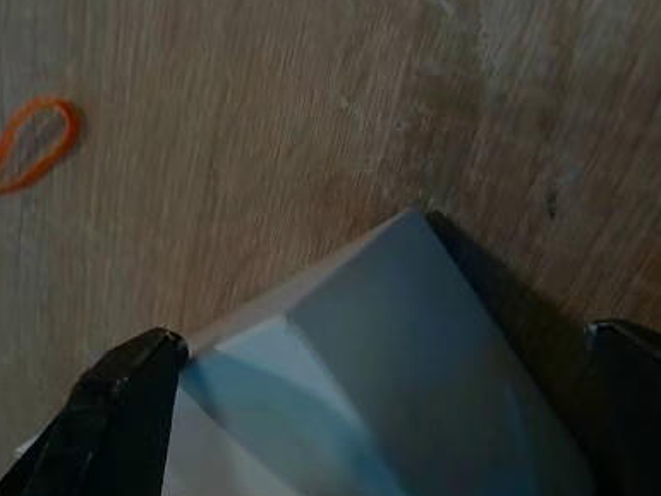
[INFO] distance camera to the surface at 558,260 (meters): 0.131
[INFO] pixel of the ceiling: Not found
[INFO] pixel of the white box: 395,361
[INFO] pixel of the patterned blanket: No patterned blanket in view
